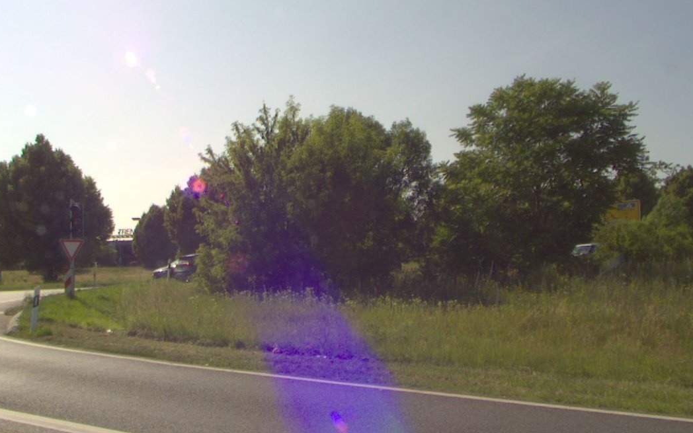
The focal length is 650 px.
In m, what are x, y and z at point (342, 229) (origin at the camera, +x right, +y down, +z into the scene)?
(-0.19, 0.46, 22.86)

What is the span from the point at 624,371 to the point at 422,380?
9.67ft

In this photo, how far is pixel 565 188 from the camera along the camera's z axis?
3260 cm

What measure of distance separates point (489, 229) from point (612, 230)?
13.9m

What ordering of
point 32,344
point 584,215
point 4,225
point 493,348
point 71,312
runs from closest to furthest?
point 493,348 < point 32,344 < point 71,312 < point 584,215 < point 4,225

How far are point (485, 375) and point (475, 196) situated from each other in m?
20.9

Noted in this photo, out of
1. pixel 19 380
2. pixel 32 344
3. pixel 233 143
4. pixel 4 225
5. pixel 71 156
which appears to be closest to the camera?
pixel 19 380

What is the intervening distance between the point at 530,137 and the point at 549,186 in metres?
2.31

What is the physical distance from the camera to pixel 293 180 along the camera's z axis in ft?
74.8

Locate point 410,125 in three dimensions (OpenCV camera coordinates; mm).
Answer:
(2954, -4132, 31955)

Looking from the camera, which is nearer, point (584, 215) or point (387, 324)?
point (387, 324)

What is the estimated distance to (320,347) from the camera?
37.7 feet

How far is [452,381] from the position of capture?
28.6 ft

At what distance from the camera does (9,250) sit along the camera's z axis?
4300cm

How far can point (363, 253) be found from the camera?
24810 millimetres

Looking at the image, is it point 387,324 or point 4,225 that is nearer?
point 387,324

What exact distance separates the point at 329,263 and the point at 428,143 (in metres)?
11.4

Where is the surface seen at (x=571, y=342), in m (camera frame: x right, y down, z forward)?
(3.85, 2.12, 11.77)

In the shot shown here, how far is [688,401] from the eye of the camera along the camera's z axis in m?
7.83

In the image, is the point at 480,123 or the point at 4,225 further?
the point at 4,225

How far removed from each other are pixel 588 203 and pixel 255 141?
15.3 metres

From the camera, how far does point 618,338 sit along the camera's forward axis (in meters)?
11.8

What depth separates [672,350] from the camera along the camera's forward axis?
1097 centimetres
